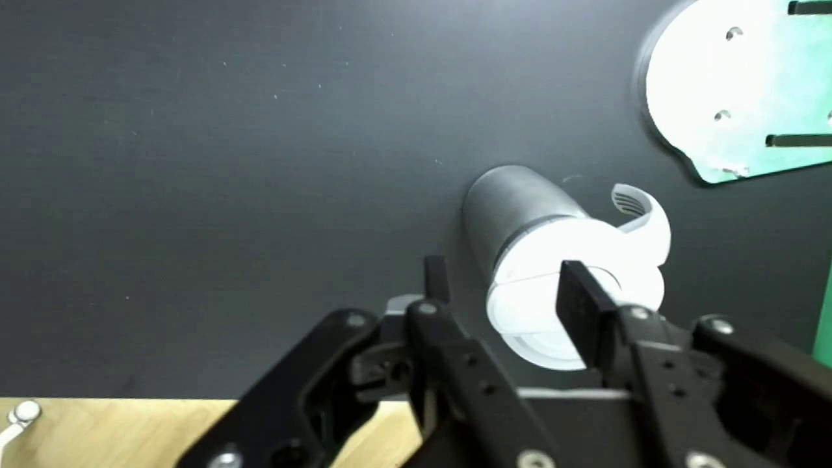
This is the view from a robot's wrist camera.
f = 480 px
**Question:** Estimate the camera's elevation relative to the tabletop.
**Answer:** 48.2 centimetres

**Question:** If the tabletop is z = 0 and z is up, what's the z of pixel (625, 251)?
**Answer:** 23.6 centimetres

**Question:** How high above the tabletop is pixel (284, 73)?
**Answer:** 0.0 centimetres

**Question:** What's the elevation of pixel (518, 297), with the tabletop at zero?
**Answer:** 24.1 centimetres

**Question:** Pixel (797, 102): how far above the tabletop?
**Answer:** 2.0 centimetres

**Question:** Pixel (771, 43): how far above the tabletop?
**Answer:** 2.2 centimetres

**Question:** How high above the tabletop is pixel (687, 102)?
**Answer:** 1.9 centimetres

